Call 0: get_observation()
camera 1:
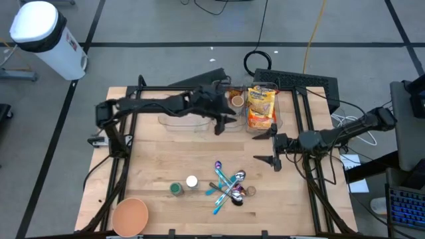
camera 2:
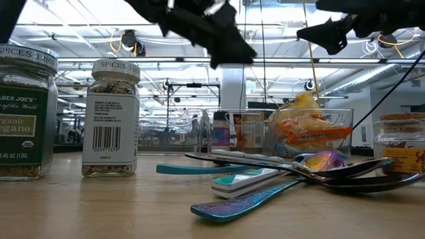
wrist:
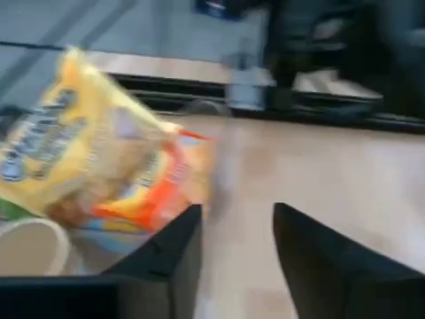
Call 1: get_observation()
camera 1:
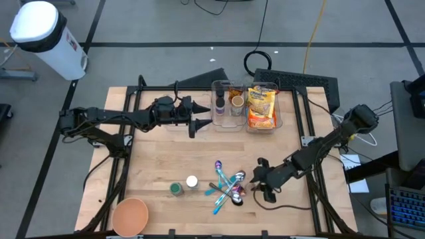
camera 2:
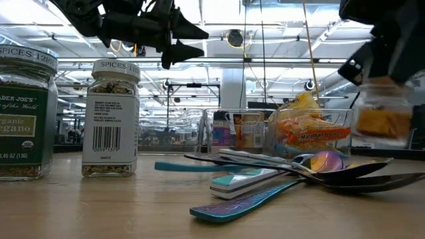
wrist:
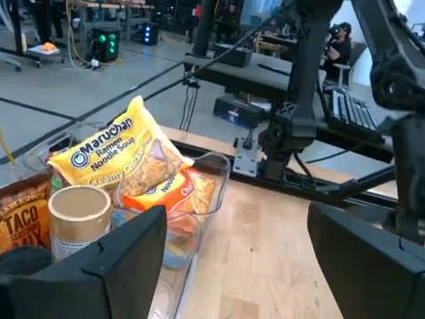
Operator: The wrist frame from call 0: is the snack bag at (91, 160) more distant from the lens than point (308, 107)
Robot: nope
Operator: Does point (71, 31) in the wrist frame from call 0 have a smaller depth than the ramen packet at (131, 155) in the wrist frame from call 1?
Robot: nope
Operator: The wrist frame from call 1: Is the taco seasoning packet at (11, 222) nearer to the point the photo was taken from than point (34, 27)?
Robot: yep
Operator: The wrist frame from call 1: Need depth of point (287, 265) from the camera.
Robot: 16.8 inches
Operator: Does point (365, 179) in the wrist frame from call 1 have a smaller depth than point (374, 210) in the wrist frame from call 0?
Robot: nope
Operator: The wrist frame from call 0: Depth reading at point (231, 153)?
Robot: 16.8 inches
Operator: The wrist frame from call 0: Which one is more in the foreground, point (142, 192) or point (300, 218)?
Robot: point (300, 218)
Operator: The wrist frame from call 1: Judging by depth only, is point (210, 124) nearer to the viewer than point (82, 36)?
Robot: yep
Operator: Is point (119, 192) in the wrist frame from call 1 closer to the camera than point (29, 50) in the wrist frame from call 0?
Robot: yep
